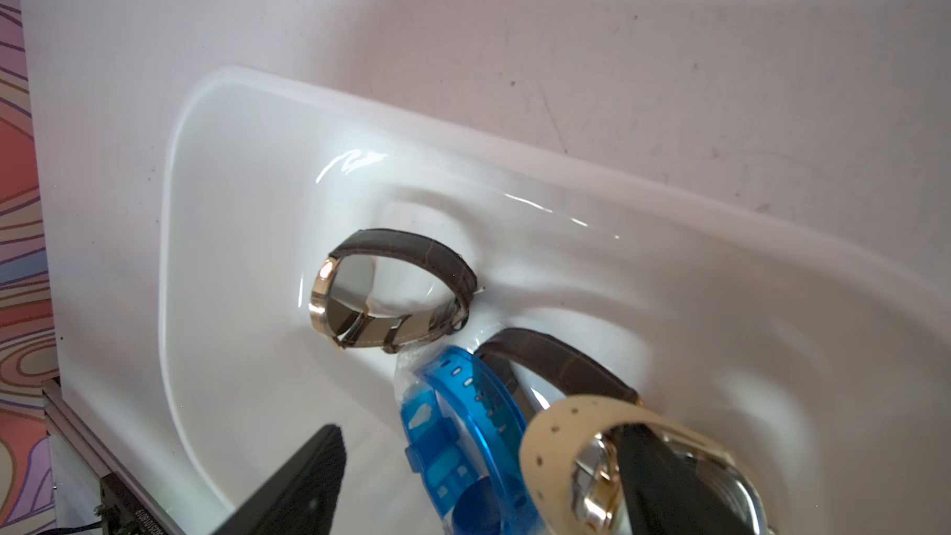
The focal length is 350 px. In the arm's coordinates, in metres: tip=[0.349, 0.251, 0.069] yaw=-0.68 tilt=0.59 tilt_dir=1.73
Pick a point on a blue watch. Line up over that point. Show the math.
Blue watch: at (459, 380)
Spot straight below the gripper: (551, 365)
Gap right in the image: about -0.025 m
Gap up in the image: about 0.001 m
Image right, in the arm's axes = (cos(yaw), sin(yaw)) = (cos(-0.68), sin(-0.68)) = (0.778, -0.629)
Image up, in the arm's axes = (-sin(yaw), cos(yaw)) = (0.629, 0.778)
Move = gap right * image right + gap up * image up = -0.025 * (0.778, -0.629) + 0.001 * (0.629, 0.778) = (-0.019, 0.017) m
Target = tip + move = (0.349, 0.251) + (-0.019, 0.017) = (0.330, 0.268) m
Distance to move = sqrt((-0.019)^2 + 0.017^2) = 0.025 m
Already lined up (within 0.02 m)? 0.025 >= 0.02, so no
